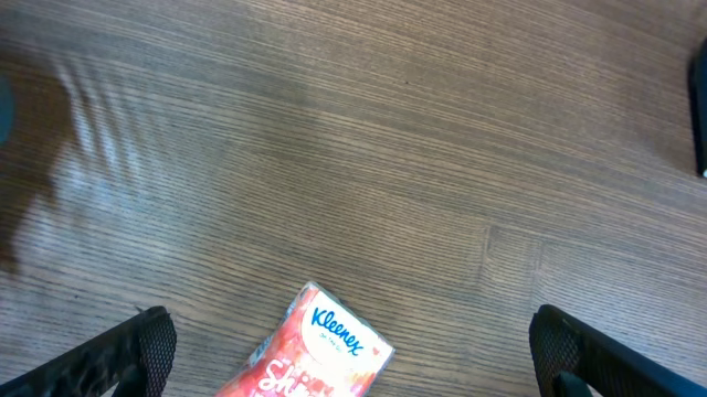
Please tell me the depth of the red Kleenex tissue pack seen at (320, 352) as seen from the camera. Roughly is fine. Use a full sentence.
From the lens, the red Kleenex tissue pack seen at (320, 352) is about 16 centimeters away.
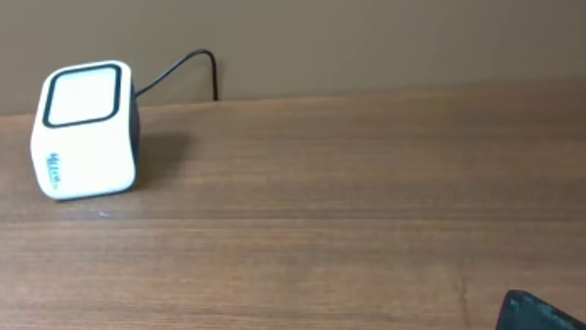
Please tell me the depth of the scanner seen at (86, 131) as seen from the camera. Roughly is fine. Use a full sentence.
From the lens, the scanner seen at (86, 131) is about 46 centimeters away.
